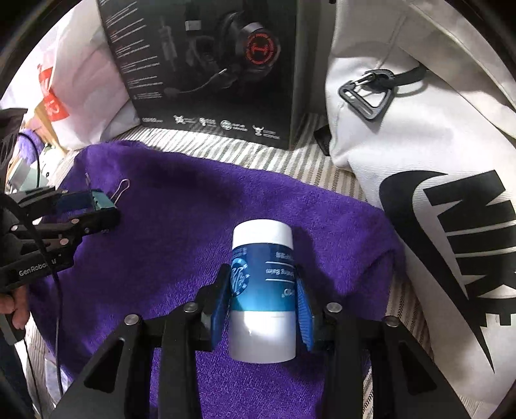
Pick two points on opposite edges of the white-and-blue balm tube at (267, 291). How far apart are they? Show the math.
Real size: about 3.0 cm
Edge pixels: (232, 290), (295, 292)
Size in the image = sqrt((295 - 232)^2 + (292 - 290)^2) = 63 px
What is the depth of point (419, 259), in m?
0.085
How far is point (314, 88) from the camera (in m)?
0.181
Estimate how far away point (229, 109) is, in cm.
16.2
